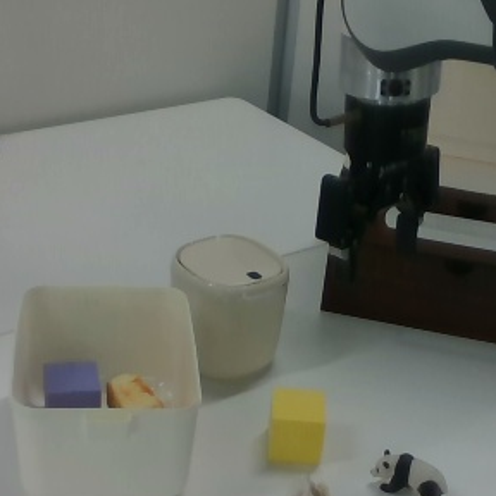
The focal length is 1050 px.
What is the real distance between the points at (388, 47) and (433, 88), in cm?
15.4
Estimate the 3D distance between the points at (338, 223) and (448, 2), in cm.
25.2
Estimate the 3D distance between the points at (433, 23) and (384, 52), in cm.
4.7
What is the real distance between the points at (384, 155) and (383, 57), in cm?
15.6
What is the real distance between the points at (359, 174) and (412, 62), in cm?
18.8
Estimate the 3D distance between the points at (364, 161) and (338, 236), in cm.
6.9
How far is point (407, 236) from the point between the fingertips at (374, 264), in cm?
4.7
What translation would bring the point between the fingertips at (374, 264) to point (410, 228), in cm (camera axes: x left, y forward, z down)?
-3.6, 1.0, -3.6
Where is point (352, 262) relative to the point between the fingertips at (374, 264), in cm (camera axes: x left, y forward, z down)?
2.5, -4.6, 0.2
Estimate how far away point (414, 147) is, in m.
0.909
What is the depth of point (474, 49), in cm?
70.2
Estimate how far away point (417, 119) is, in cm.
89.8
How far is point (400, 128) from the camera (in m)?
0.894
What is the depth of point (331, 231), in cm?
92.6
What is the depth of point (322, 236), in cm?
93.0
